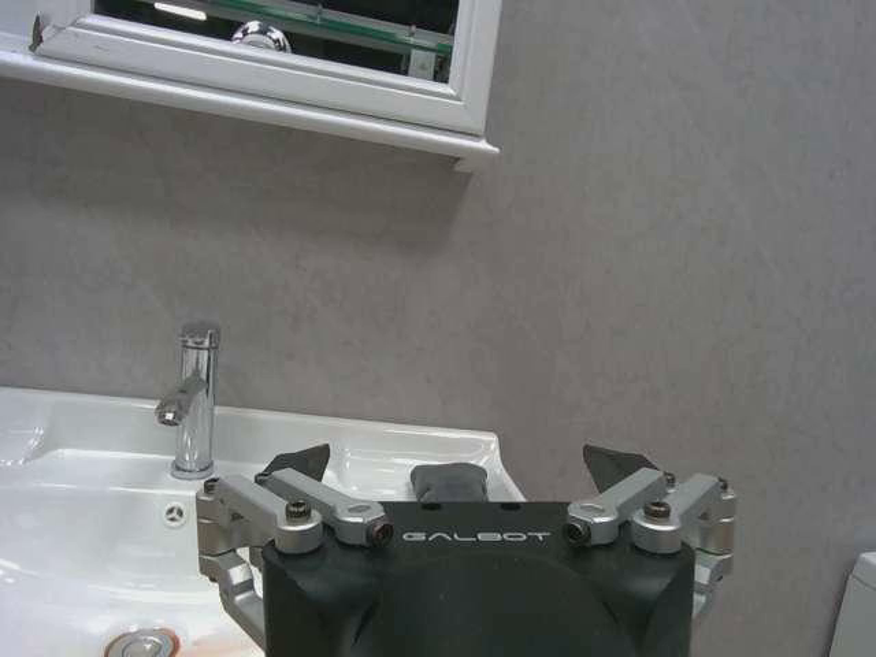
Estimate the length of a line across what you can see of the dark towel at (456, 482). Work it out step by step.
Physical size ≈ 9.3 cm
Endpoints: (411, 484), (486, 481)
Apparent size = sqrt((486 - 411)^2 + (484 - 481)^2) = 75 px
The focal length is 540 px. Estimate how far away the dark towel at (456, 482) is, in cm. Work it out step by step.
Distance from the camera = focal length * physical size / apparent size = 540 * 9.3 / 75 = 67.0 cm
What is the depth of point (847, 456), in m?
0.907
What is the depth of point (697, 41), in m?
0.769
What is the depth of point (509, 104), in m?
0.740
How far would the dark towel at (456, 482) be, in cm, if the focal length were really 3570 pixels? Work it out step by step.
Distance from the camera = focal length * physical size / apparent size = 3570 * 9.3 / 75 = 442.7 cm
